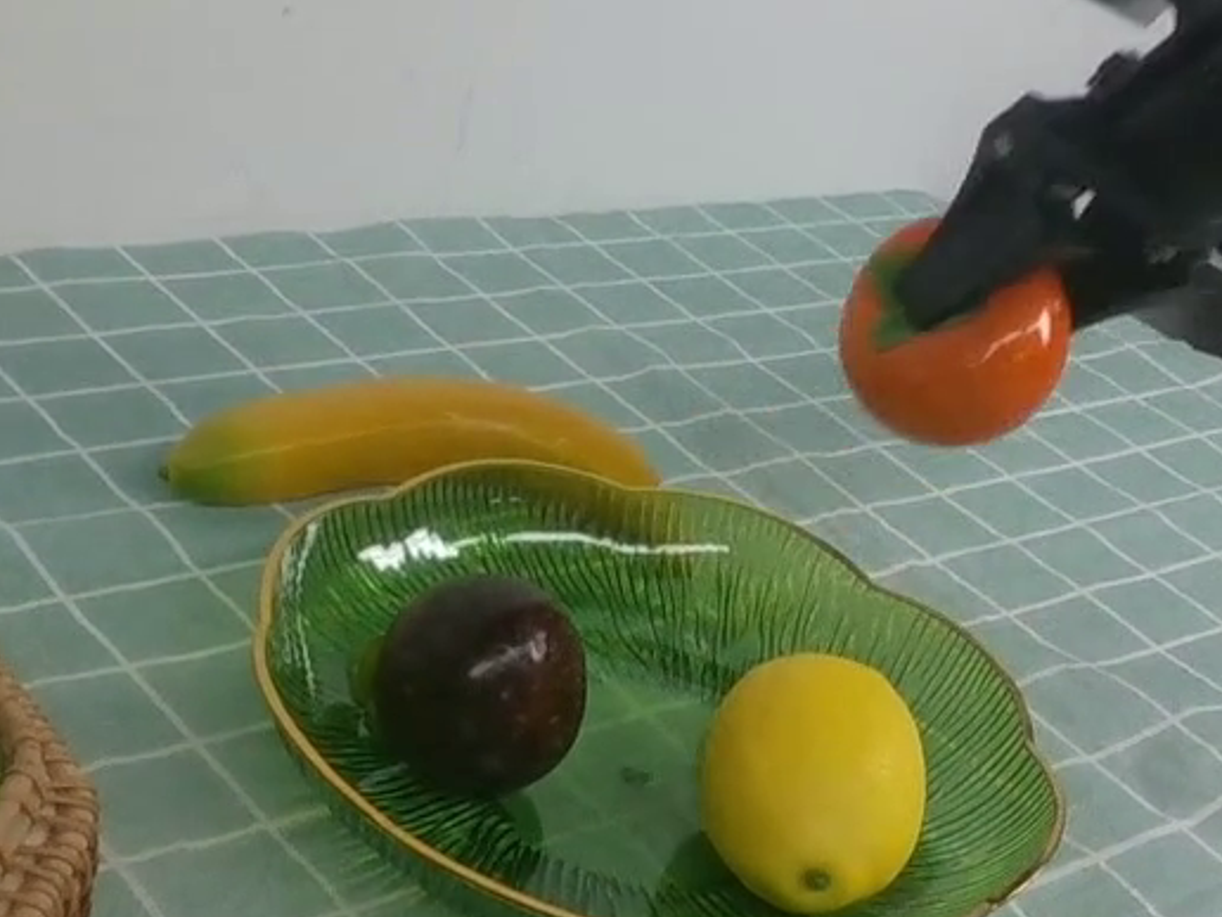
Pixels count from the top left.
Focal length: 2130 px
Suppose the left side of the image were blacked out. Would the yellow lemon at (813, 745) be hidden?
No
Drag the yellow lemon horizontally toward the nearest side edge of the frame. Which of its sides is at the front, right or left?
Right
